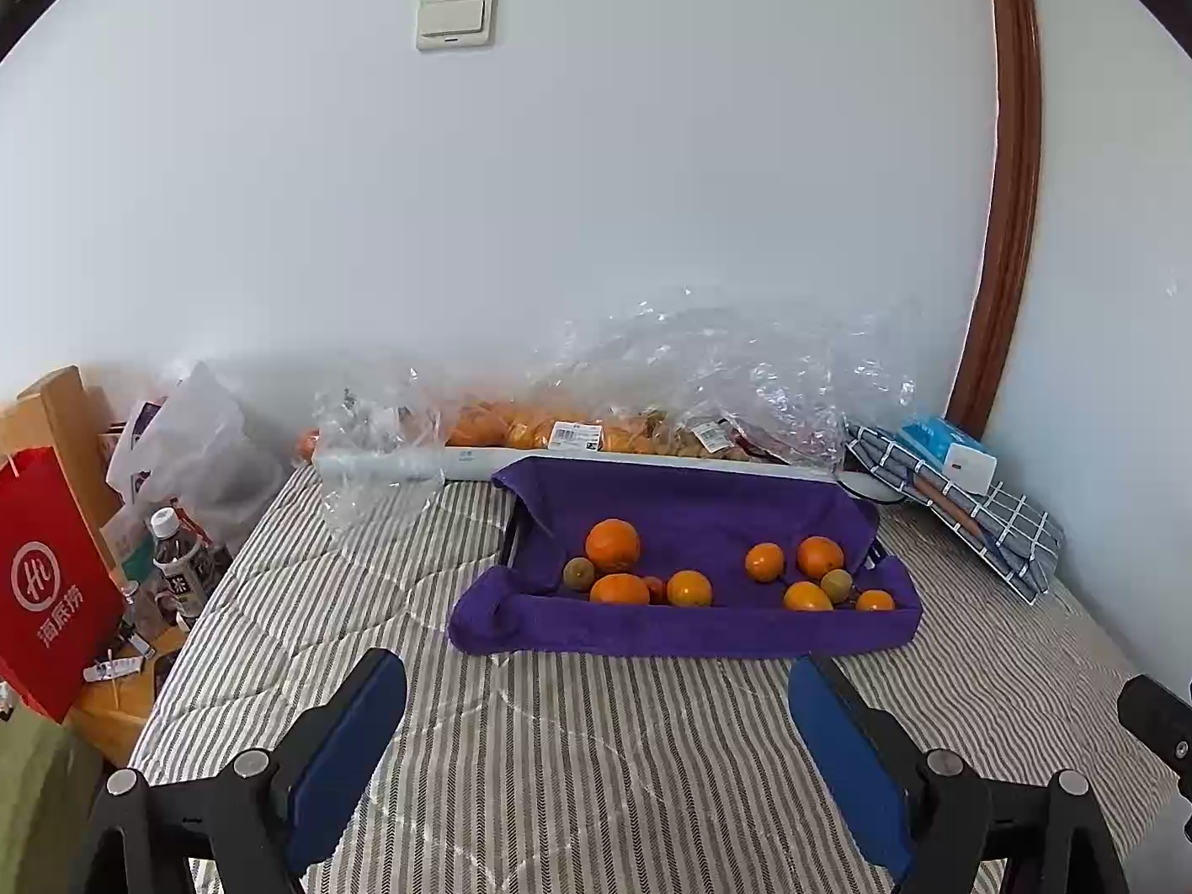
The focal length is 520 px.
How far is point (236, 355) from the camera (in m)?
0.570
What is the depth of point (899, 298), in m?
0.622
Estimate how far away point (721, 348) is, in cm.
60.0
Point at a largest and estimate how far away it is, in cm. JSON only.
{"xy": [613, 545], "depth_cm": 39.4}
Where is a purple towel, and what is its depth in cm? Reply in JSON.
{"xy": [691, 628], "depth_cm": 33.8}
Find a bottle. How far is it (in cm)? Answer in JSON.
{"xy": [178, 561], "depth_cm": 38.3}
